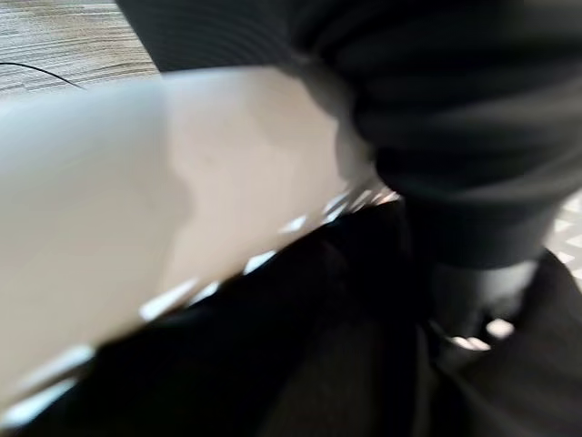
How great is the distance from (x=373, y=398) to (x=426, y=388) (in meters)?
0.03

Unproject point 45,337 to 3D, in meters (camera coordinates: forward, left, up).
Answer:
(0.070, 0.062, -0.025)

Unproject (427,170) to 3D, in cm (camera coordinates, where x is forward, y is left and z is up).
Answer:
(6.2, -2.8, 1.4)

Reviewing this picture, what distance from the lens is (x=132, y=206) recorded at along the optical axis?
72 mm

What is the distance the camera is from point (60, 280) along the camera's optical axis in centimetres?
6.7

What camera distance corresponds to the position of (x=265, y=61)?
91 millimetres

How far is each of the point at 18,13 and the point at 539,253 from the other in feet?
3.75

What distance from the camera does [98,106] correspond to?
6.7 cm

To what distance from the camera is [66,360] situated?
7.7 cm

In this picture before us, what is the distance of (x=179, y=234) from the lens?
0.263 ft

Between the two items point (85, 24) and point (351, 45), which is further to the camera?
point (85, 24)

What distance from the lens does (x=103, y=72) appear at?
0.71 metres

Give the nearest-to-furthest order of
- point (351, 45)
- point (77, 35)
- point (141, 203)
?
point (351, 45)
point (141, 203)
point (77, 35)

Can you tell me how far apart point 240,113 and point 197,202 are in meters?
0.03

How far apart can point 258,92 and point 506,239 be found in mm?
75

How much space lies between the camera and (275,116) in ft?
0.24

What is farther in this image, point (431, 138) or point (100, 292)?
point (100, 292)

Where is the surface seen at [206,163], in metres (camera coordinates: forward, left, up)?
(0.079, 0.025, 0.020)

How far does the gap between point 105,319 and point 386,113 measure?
0.09 m

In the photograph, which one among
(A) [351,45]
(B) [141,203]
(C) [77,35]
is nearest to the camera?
(A) [351,45]

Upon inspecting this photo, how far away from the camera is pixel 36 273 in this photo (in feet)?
0.21

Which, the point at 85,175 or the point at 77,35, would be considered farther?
the point at 77,35
